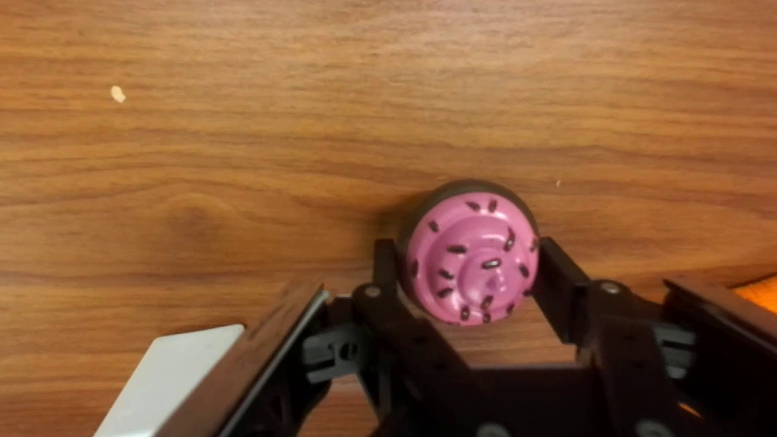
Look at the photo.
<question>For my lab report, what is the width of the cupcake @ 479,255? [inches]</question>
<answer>1.8 in</answer>
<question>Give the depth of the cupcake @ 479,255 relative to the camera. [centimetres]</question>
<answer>14.3 cm</answer>
